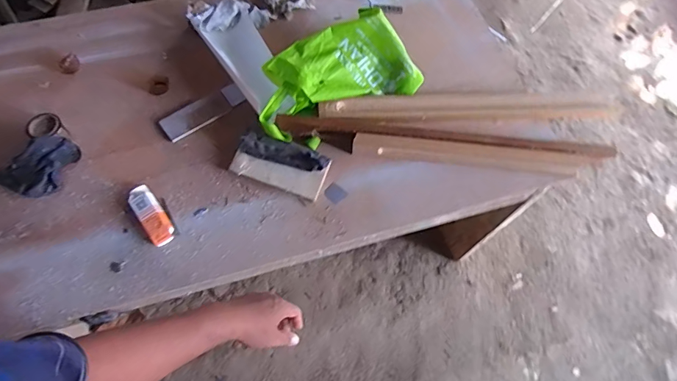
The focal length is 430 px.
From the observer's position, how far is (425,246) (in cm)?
162.1

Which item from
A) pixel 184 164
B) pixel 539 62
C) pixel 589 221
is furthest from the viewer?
pixel 539 62

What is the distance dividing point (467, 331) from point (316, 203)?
0.872m

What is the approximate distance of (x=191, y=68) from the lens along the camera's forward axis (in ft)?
3.539

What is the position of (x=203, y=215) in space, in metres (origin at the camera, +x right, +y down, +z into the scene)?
(-0.295, 0.053, 0.923)

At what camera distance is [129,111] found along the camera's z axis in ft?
3.327

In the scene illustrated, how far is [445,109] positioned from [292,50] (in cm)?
40.6

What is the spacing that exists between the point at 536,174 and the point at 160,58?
969 millimetres

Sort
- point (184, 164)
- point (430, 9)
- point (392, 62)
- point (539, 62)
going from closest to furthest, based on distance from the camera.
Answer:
point (184, 164)
point (392, 62)
point (430, 9)
point (539, 62)

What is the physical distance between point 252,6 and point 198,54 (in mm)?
200

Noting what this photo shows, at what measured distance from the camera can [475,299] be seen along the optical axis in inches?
61.07

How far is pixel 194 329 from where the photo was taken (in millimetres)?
557

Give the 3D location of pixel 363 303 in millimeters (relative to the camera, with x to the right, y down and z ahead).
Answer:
(87, 396, 1515)

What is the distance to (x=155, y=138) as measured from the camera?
98.8 cm

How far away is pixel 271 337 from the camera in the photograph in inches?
25.61

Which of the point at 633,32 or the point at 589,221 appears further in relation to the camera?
the point at 633,32

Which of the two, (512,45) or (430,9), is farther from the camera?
(512,45)

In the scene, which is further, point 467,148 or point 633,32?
point 633,32

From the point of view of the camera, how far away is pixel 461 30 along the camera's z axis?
122.2cm

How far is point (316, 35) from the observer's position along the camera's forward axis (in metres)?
1.047

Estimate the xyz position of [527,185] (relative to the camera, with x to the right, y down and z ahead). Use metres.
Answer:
(0.433, -0.012, 0.995)

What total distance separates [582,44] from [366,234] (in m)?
1.737

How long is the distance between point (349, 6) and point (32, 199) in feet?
3.026
